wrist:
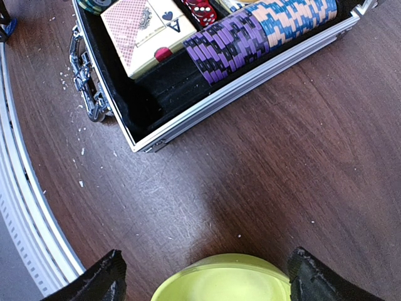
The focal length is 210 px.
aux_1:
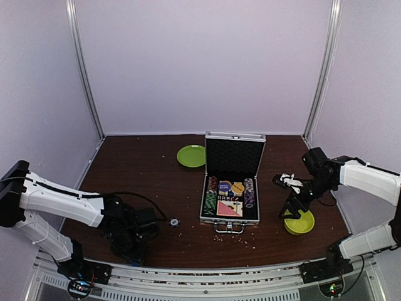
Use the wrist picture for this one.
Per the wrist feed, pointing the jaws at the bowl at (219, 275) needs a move down.
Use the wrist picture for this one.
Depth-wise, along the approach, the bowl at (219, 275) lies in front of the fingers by 3.7 cm.
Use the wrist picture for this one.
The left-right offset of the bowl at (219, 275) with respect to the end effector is 1.2 cm right.
